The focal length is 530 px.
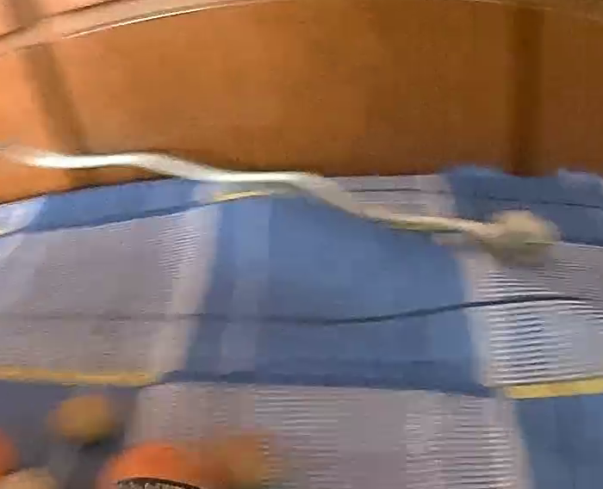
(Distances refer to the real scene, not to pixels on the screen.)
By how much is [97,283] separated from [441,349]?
216mm

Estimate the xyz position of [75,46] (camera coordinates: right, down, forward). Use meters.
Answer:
(-0.173, -0.174, 0.393)

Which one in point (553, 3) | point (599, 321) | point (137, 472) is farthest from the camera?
point (553, 3)

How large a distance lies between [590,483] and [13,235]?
17.00 inches

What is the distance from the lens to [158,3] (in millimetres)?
376

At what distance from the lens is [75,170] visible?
0.453 metres

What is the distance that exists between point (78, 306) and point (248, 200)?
0.441ft

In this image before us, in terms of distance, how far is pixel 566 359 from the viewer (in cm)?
24.3

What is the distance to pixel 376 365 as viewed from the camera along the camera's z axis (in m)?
0.261

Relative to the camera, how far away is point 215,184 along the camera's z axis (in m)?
0.391

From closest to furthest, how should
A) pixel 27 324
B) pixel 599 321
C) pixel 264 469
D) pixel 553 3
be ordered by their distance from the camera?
pixel 264 469, pixel 599 321, pixel 27 324, pixel 553 3

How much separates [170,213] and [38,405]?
0.178 metres

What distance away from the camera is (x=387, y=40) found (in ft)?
1.270

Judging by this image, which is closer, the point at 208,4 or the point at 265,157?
the point at 208,4

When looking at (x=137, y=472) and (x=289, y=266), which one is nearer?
(x=137, y=472)

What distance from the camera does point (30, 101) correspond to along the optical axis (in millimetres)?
416

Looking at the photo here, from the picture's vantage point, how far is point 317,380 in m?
0.253

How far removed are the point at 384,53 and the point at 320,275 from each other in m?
0.195

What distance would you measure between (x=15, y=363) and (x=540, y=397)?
289 millimetres

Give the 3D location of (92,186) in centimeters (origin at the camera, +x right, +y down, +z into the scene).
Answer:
(-18.5, -5.9, 45.6)

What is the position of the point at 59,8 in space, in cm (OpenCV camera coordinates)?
(-17.8, -20.5, 37.2)

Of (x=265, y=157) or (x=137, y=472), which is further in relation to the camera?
(x=265, y=157)

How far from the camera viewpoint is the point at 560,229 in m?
0.361
